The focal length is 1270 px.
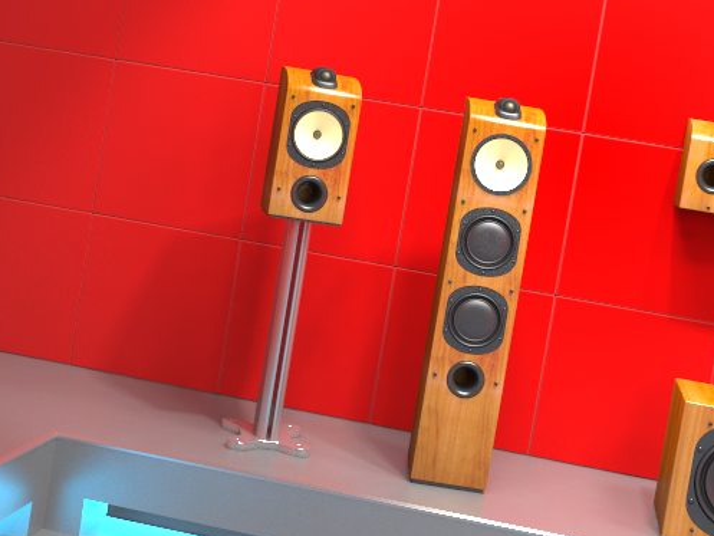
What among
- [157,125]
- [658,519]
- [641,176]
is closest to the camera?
[658,519]

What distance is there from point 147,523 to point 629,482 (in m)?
1.41

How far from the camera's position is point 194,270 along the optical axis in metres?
4.07

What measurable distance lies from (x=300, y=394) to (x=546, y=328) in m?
0.80

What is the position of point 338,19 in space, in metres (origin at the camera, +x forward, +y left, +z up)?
(3.92, 0.06, 0.77)

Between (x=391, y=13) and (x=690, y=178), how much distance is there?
1.04m

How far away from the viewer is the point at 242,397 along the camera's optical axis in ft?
13.4

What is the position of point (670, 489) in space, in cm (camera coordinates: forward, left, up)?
(326, -80, -56)

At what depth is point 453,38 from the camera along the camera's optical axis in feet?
12.7

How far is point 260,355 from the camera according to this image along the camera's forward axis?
13.3ft

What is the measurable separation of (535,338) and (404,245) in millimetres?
492

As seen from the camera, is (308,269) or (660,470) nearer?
(660,470)

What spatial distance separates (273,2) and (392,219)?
776 millimetres

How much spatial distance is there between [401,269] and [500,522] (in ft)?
3.30

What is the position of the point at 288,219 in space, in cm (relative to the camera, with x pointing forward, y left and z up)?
(343, 19, 13)

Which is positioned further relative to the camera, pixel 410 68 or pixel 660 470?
pixel 410 68

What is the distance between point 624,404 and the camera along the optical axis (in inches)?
152

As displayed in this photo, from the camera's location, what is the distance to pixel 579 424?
390cm

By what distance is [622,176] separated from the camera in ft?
12.5

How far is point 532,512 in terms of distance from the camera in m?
3.33

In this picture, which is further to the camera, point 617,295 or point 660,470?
point 617,295

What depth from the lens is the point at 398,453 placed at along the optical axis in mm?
3718

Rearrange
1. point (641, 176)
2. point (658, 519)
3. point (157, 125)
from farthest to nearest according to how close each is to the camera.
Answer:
point (157, 125), point (641, 176), point (658, 519)
